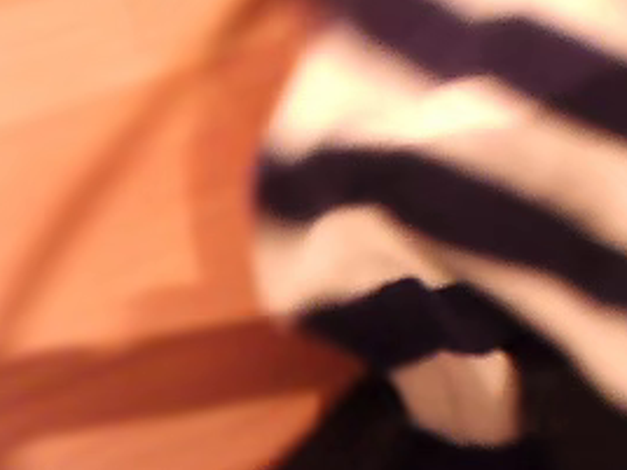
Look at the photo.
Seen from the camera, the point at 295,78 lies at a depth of 118mm.
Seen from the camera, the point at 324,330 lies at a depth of 122mm.
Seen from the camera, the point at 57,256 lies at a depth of 128mm.
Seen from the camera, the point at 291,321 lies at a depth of 128mm.
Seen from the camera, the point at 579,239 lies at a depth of 122mm.
